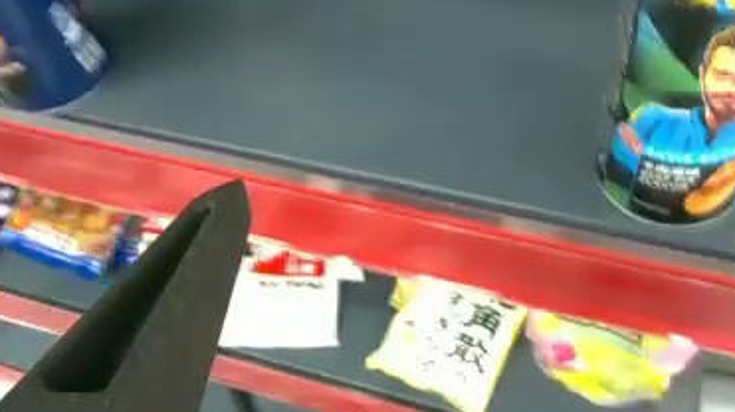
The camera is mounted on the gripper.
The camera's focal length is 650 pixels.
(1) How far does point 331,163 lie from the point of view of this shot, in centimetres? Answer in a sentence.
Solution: Relative to the camera, point 331,163 sits at a depth of 31.1 centimetres.
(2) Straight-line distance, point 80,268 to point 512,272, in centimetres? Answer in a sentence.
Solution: Point 512,272 lies at a distance from point 80,268 of about 66.3 centimetres.
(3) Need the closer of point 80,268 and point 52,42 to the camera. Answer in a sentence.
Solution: Checking point 80,268 against point 52,42, the one with less depth is point 52,42.
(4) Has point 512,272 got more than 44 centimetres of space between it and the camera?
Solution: no
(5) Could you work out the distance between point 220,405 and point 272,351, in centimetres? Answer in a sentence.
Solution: The distance from point 220,405 to point 272,351 is 47.1 centimetres.
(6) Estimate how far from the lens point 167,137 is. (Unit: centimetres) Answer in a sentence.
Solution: The distance from the camera to point 167,137 is 34.4 centimetres.
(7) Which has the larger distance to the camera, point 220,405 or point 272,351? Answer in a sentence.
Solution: Of point 220,405 and point 272,351, the more distant from the viewpoint is point 220,405.
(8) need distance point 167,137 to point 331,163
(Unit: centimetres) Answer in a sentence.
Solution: The segment joining point 167,137 and point 331,163 has a length of 9.1 centimetres.
